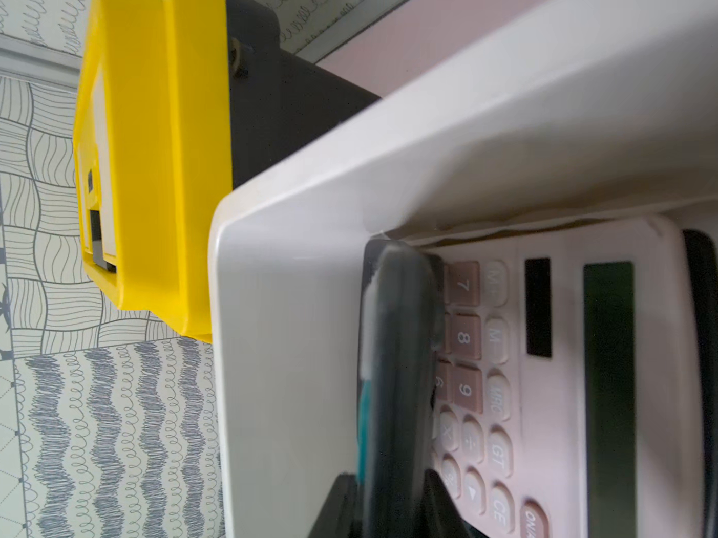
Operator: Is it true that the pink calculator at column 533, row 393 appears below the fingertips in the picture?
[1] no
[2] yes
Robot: 1
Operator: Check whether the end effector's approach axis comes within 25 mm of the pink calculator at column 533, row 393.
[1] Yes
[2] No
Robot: 2
